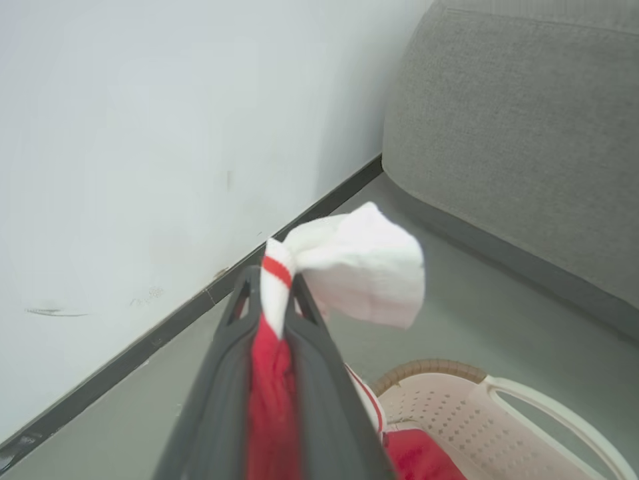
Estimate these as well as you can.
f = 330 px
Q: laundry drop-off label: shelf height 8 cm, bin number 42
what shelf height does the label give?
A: 8 cm
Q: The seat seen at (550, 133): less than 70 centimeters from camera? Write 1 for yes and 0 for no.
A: 1
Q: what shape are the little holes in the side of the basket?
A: small and round
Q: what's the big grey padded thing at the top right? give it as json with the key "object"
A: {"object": "sofa"}
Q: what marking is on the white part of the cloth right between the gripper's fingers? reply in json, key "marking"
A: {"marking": "red stripe"}
